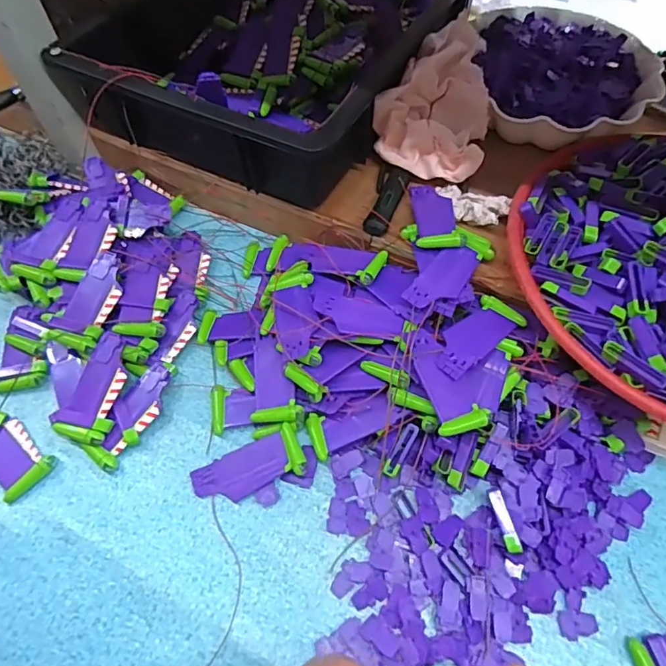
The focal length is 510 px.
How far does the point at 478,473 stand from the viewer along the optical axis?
1.291ft

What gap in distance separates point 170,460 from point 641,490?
1.245 feet

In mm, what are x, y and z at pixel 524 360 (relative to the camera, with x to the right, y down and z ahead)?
(156, 22, 411)

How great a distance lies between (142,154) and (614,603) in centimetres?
57.4

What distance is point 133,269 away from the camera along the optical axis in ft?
1.568

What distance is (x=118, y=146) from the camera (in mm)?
554

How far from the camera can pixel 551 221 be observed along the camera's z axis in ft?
1.417

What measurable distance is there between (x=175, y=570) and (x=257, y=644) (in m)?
0.079

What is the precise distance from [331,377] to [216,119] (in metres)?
0.238

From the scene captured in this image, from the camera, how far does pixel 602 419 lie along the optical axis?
16.23 inches

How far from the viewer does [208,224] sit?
55.1 cm

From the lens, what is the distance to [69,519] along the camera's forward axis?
41.1 cm

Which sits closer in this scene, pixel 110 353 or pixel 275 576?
pixel 275 576

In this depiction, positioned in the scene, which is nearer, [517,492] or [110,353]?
[517,492]

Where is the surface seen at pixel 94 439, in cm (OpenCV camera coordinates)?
(-19.4, 8.6, 42.3)

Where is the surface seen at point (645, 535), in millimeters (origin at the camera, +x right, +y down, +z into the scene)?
(238, 153, 390)

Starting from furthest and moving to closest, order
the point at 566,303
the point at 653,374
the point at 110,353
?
the point at 110,353 > the point at 566,303 > the point at 653,374

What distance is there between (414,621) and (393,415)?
142 millimetres

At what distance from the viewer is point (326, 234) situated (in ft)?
1.650

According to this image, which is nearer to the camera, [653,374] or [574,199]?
[653,374]

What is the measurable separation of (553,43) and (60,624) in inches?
26.65

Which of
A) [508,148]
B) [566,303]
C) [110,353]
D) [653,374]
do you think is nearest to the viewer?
[653,374]

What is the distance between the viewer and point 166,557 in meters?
0.394
